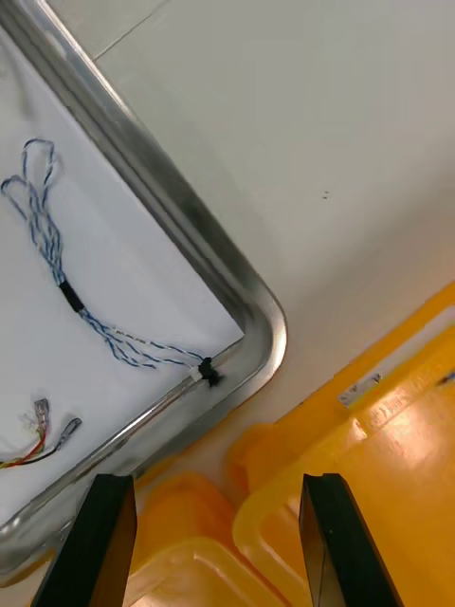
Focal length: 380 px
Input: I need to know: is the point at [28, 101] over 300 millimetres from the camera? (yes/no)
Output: no
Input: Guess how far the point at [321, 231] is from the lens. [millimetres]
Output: 238 millimetres
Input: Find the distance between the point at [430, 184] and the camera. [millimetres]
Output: 242 millimetres
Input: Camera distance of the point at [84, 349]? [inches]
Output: 9.1 inches
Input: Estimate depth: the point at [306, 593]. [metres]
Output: 0.207 metres
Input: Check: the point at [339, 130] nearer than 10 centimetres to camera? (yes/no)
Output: no
